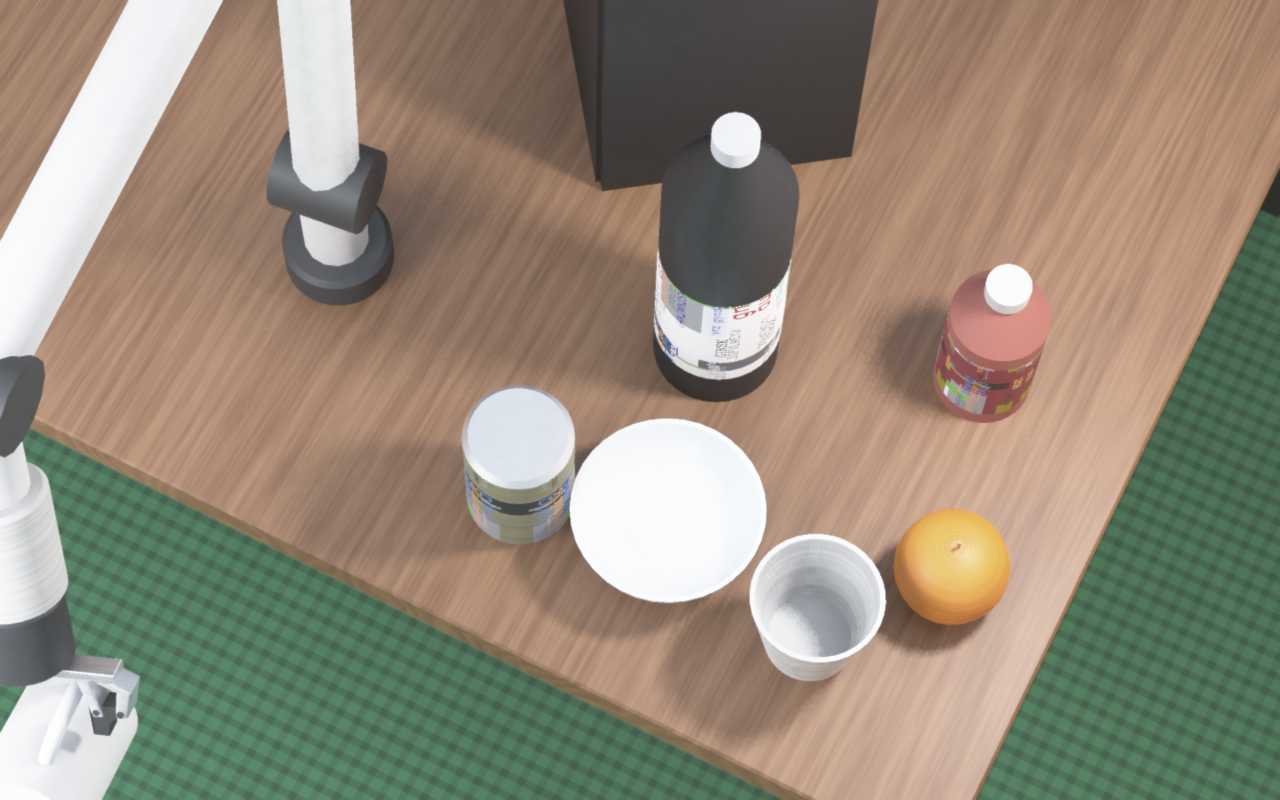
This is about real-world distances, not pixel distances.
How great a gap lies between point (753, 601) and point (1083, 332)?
34.3 centimetres

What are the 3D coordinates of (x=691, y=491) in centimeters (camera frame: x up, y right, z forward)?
(-6.3, 3.5, 213.2)

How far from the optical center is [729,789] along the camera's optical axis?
2702mm

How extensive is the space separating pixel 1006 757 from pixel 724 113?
80.8cm

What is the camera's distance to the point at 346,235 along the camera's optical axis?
6.970 feet

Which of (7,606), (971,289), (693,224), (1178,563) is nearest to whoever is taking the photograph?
(7,606)

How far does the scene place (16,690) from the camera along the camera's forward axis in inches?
107.33

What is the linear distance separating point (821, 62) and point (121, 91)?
58.0 cm

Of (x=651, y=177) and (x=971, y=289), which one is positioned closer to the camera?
(x=971, y=289)

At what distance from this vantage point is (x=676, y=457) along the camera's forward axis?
2128 mm

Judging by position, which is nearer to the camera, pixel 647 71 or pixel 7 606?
pixel 7 606

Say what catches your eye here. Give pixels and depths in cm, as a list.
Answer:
- bottle (723, 261): 195.9 cm

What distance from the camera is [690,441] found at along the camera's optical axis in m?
2.119

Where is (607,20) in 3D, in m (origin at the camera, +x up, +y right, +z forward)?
(0.245, -0.021, 2.008)

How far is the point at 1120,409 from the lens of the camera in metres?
2.168

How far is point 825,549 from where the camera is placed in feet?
6.727

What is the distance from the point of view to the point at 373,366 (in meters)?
2.170

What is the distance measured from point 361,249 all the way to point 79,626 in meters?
0.731
